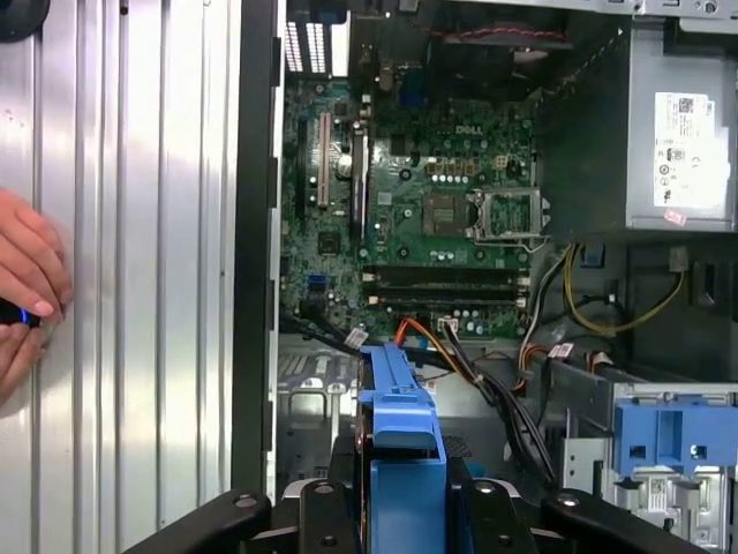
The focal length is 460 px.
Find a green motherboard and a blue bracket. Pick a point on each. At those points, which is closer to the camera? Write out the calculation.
Green motherboard: at (444, 210), depth: about 44.3 cm
Blue bracket: at (408, 479), depth: about 12.7 cm
Compare the depths: 12.7 < 44.3
Answer: blue bracket
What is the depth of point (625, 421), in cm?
29.8
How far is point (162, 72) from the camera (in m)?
0.447
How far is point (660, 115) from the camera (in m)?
0.310
